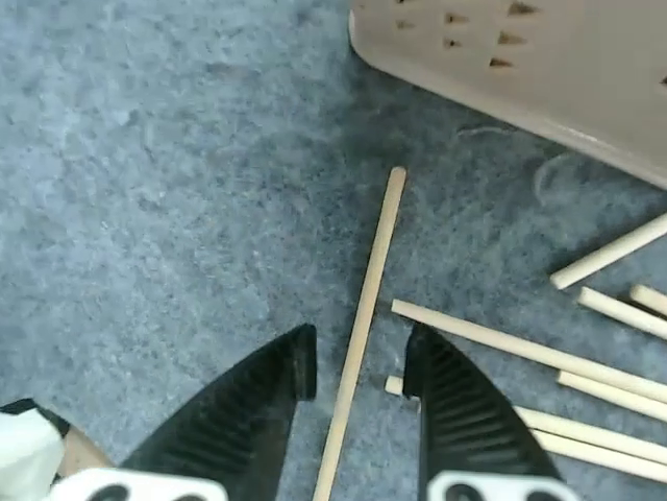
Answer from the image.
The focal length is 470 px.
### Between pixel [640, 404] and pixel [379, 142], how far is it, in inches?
5in

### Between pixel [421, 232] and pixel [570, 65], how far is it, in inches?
3in

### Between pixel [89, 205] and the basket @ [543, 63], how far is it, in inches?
7in

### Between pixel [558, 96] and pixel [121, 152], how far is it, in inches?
6in

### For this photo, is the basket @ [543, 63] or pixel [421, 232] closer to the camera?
the basket @ [543, 63]

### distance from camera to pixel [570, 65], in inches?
5in

